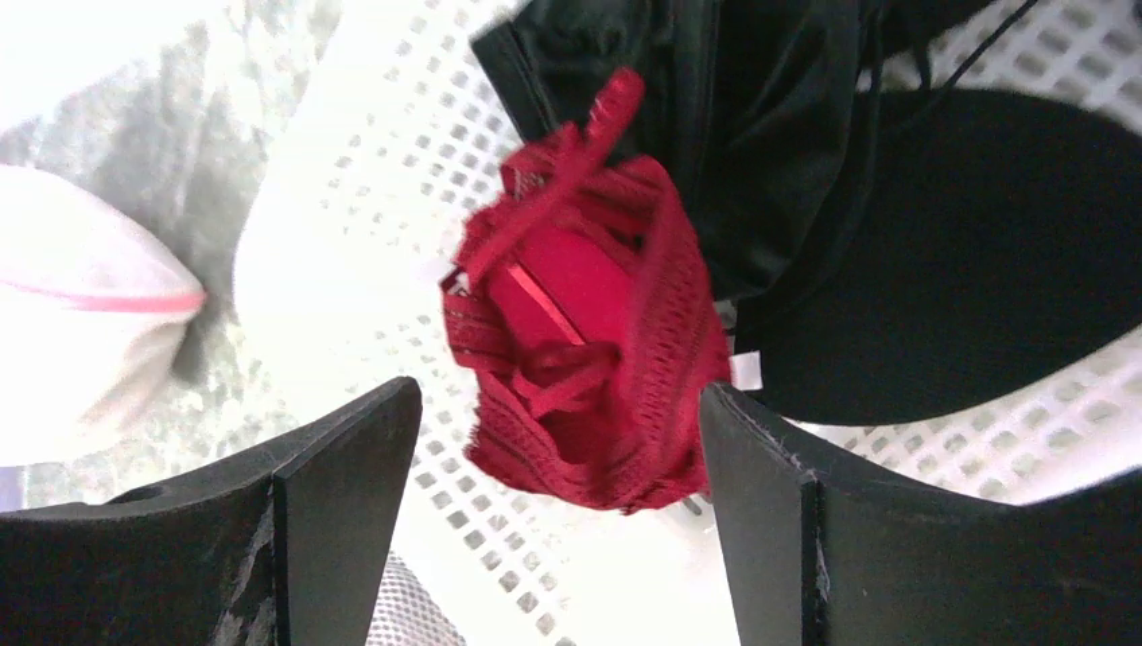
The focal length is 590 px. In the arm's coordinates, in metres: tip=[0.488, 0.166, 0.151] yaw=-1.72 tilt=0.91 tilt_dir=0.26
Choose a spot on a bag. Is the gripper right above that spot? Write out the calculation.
Bag: at (101, 296)
Where the gripper would land: (708, 343)
Offset right in the image ≈ -0.332 m
Offset up in the image ≈ 0.021 m
Image right, in the arm's axes = (cos(yaw), sin(yaw)) = (cos(-1.72), sin(-1.72)) = (-0.149, -0.989)
Image up, in the arm's axes = (-sin(yaw), cos(yaw)) = (0.989, -0.149)
Move = offset right × image right + offset up × image up = -0.332 × (-0.149, -0.989) + 0.021 × (0.989, -0.149) = (0.070, 0.325) m
Goal = tip + move = (0.488, 0.166) + (0.070, 0.325) = (0.558, 0.491) m
Distance to move = √(0.070² + 0.325²) = 0.332 m
Lined up (within 0.02 m)? 0.332 ≥ 0.02, so no
